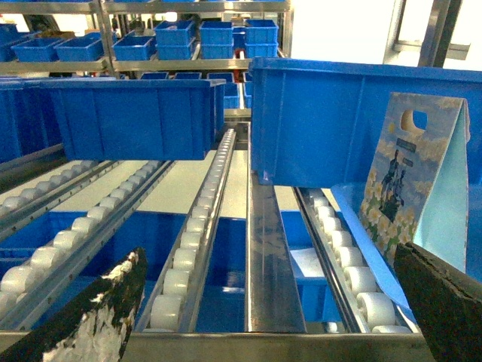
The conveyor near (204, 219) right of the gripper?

no

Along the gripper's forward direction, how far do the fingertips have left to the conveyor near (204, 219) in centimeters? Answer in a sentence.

In the pointing direction, the distance still to close between the jaws and the conveyor near (204, 219) is 25.3 centimeters.

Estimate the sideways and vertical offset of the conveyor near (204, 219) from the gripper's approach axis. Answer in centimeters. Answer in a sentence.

The in-plane displacement from the gripper axis to the conveyor near (204, 219) amounts to 6.7 centimeters to the left and 17.3 centimeters down.

